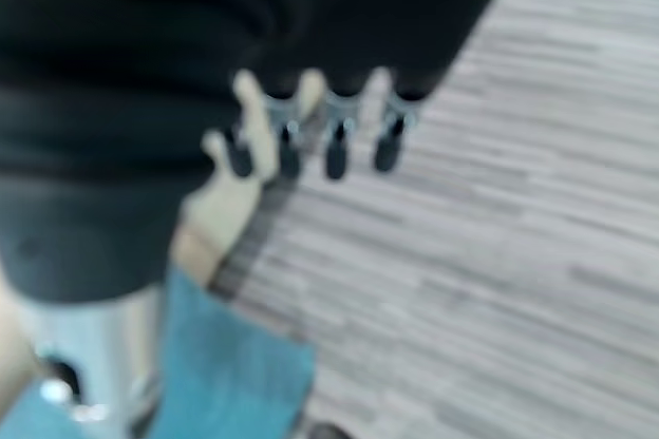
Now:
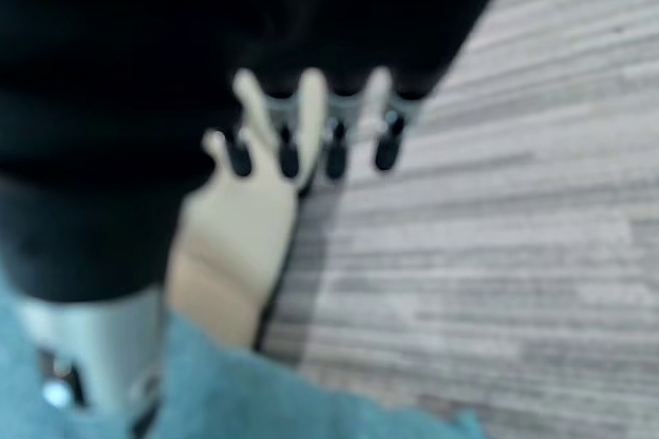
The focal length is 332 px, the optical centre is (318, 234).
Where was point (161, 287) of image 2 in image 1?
on the gripper
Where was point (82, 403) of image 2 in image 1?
on the gripper
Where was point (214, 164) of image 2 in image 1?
on the gripper
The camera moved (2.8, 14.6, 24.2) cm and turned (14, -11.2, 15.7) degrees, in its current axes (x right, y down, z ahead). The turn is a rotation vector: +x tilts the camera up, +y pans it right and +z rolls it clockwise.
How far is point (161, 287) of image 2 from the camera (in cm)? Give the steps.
In image 1: it moves with the camera, so can't triangulate
Estimated depth ≈ 8.4 cm
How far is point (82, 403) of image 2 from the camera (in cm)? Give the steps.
In image 1: it moves with the camera, so can't triangulate
Estimated depth ≈ 10.5 cm
